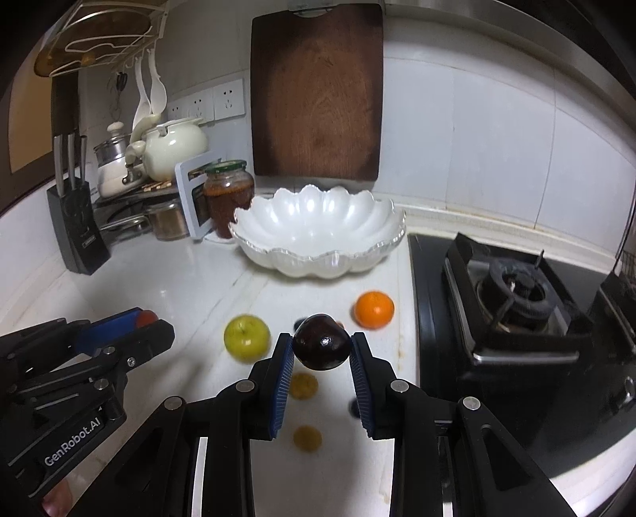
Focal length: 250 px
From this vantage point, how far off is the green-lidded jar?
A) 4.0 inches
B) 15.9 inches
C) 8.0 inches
B) 15.9 inches

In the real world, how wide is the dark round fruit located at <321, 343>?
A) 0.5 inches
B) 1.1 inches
B) 1.1 inches

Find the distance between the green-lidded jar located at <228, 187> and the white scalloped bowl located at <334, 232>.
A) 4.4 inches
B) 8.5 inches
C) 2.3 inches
B) 8.5 inches

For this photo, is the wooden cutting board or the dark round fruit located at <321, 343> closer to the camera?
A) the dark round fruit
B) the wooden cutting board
A) the dark round fruit

